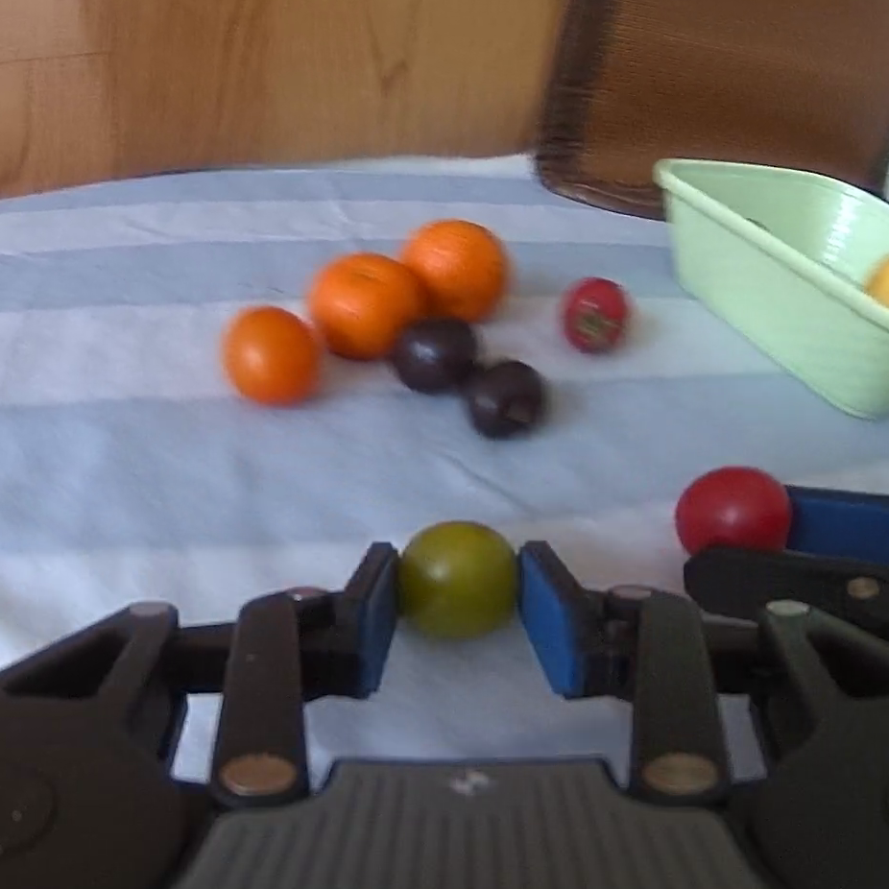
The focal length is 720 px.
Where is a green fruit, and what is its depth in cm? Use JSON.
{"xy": [456, 580], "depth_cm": 14.5}
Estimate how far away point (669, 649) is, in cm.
8.5
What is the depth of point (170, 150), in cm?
38.6
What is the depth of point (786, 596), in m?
0.138
